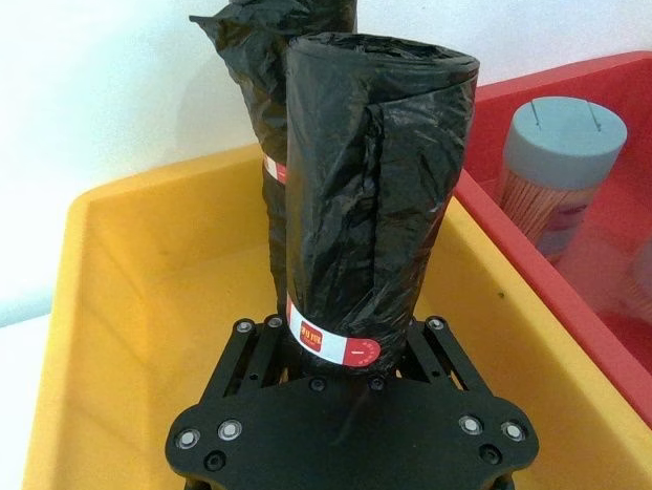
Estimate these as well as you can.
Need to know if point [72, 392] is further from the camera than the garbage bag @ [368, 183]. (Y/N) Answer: Y.
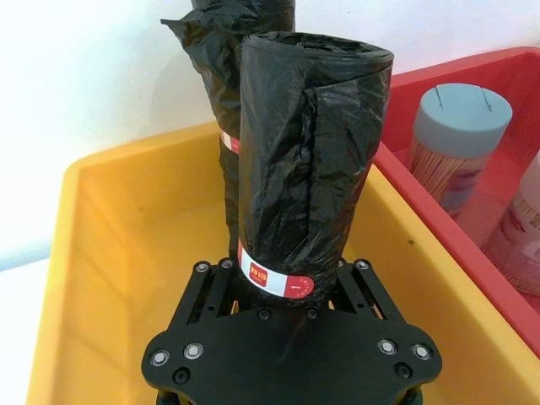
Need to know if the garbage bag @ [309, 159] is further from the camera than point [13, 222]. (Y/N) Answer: N.
